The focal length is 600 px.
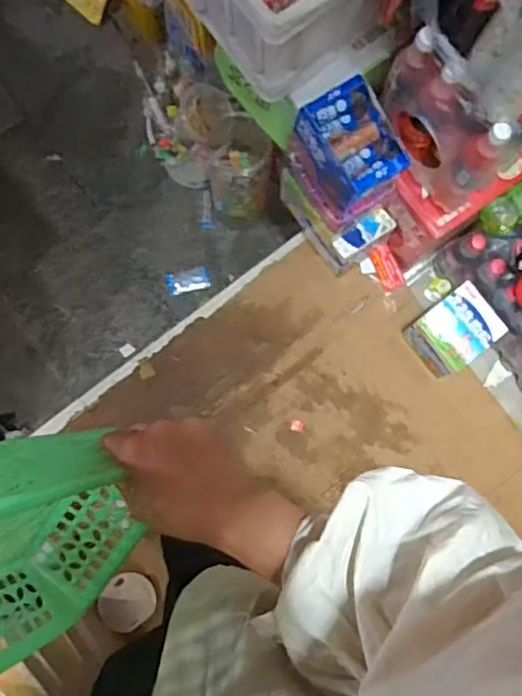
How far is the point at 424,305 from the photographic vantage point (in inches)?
50.02

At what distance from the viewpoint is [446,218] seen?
1105mm

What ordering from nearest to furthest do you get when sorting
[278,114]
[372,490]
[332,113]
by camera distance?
1. [372,490]
2. [332,113]
3. [278,114]

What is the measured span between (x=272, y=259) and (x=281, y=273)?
0.046 metres

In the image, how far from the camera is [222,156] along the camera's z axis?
4.375 feet

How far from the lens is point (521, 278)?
110.5 cm

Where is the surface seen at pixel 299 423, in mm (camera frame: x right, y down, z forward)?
(79, 157, 1211)

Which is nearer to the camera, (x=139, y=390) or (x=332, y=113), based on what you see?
(x=332, y=113)

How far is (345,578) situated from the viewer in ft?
1.092

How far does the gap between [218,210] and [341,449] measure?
602 millimetres

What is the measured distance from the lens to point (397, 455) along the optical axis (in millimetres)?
1212

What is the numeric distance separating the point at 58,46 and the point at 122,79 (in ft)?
0.667

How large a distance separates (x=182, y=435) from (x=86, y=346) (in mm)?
1019

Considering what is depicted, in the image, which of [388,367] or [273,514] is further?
[388,367]

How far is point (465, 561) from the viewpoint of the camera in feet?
1.067

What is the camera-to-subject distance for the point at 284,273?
4.120ft

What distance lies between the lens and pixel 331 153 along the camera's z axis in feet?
3.266

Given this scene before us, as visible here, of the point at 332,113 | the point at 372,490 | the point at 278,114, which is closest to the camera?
the point at 372,490

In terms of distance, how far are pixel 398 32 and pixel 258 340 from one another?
572mm

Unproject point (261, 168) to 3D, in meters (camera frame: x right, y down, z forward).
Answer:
(0.004, -0.370, 1.335)

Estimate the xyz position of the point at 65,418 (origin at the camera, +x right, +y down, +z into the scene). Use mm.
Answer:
(-384, 142, 1189)

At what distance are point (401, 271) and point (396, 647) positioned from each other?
3.431ft
